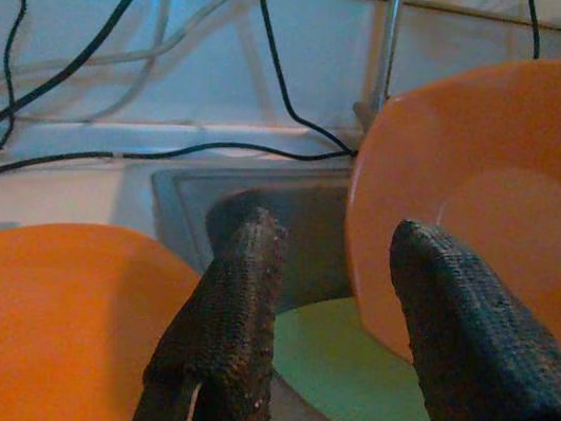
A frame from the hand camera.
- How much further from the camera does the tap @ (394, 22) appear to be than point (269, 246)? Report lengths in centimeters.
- 38.0 cm
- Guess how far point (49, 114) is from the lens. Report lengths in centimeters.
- 45.0 cm
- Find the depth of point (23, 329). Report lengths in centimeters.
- 19.2 cm
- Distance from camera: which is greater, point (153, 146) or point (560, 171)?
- point (153, 146)
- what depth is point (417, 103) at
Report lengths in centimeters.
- 28.5 cm
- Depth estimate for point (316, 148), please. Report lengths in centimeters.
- 53.8 cm
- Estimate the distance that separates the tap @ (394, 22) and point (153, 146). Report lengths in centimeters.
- 30.3 cm
